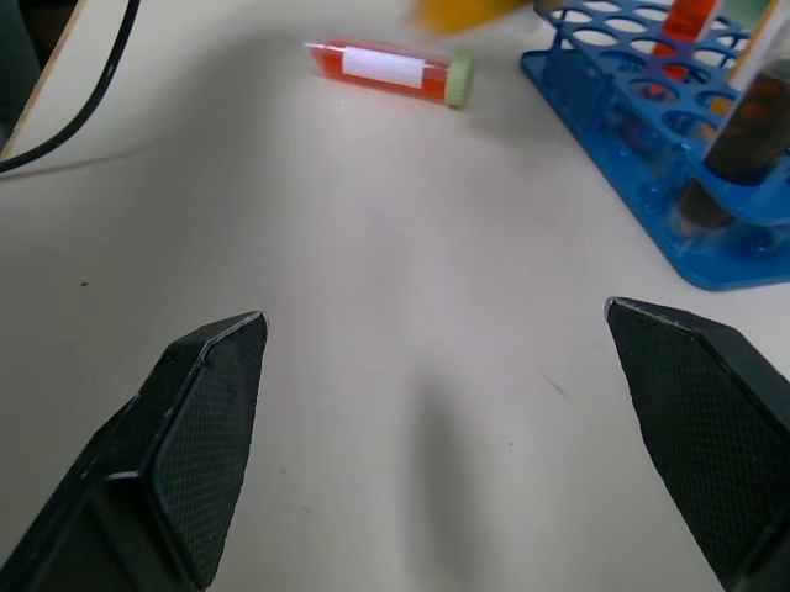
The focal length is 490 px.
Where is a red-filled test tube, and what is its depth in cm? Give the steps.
Position in the image: (385, 67)
Opposite edges: (316, 62), (470, 81)
Size in the image = sqrt((470 - 316)**2 + (81 - 62)**2) = 155 px
Physical size ~ 10.2 cm
Depth = focal length * physical size / size in the image = 490 * 10.2 / 155 = 32.2 cm
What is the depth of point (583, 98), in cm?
30.1
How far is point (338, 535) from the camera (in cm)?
14.3
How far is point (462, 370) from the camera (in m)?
0.185
